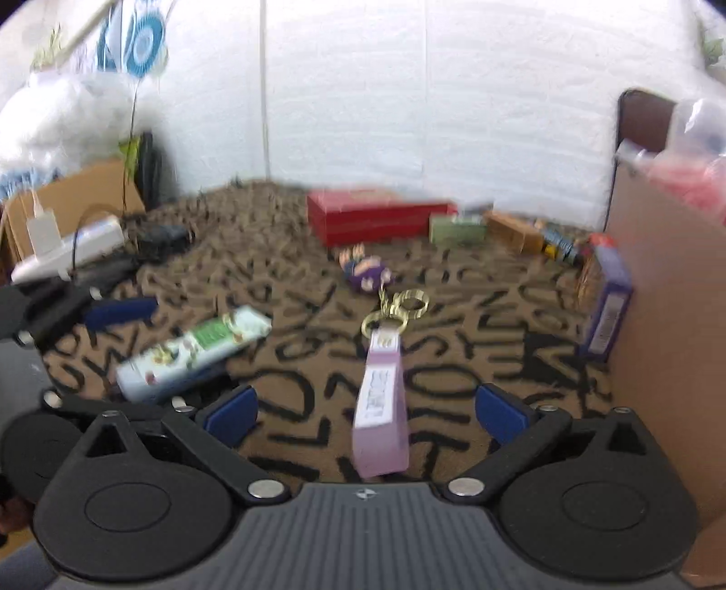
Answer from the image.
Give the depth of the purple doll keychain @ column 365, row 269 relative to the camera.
9.4 inches.
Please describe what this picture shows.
A black gripper with blue pads faces a patterned surface on which there are a keychain with a purple figure, a pale purple bar-shaped object and several small boxes, with a white brick-patterned wall behind.
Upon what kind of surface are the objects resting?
A brown and black patterned surface
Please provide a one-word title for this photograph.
Keychain
